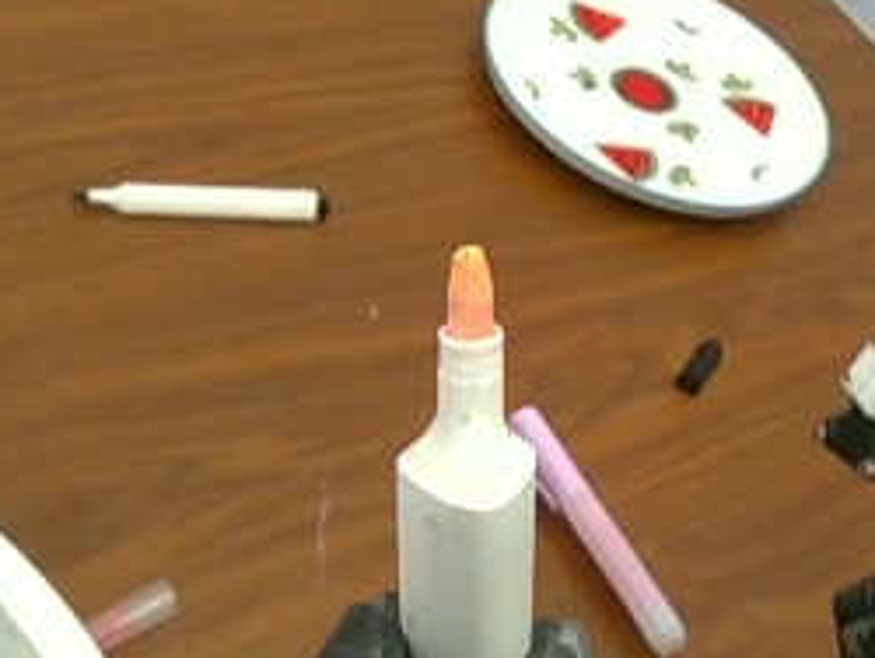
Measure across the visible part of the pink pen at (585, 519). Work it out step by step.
Physical size ≈ 11.8 cm
Edges: (515, 415), (676, 653)
Size in pixels = √((676 - 515)² + (653 - 415)²) = 287 px
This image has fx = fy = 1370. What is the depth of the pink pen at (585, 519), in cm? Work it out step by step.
Depth = focal length × physical size / size in pixels = 1370 × 11.8 / 287 = 56.3 cm
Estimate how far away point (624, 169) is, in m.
0.710
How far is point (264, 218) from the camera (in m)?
0.616
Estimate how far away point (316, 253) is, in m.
0.614
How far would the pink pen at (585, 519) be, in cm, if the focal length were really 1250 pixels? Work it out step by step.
Depth = focal length × physical size / size in pixels = 1250 × 11.8 / 287 = 51.4 cm
